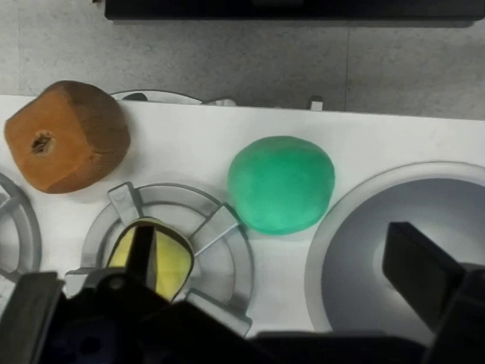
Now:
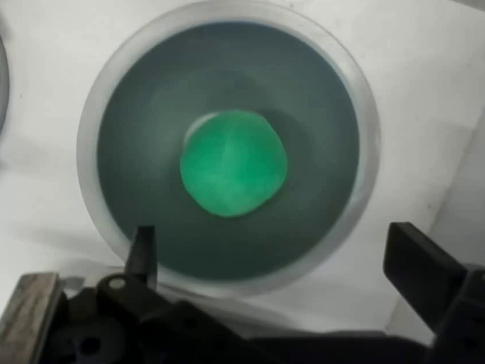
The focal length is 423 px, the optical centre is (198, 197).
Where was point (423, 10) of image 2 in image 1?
out of view
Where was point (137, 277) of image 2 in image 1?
on the gripper
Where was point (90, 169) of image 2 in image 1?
[324, 315]
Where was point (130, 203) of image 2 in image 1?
hidden
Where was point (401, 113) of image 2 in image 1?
out of view
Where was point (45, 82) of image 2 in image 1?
[278, 255]
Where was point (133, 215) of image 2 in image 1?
hidden
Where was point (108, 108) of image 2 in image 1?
[329, 266]
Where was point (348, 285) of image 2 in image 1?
out of view
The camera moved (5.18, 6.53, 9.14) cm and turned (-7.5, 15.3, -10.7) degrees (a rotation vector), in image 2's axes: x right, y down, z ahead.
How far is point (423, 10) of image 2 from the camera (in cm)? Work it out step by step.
In image 1: out of view, so can't triangulate
Depth ~ 22.3 cm
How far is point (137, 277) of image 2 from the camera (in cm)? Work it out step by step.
In image 1: it moves with the camera, so can't triangulate
Depth ~ 12.3 cm
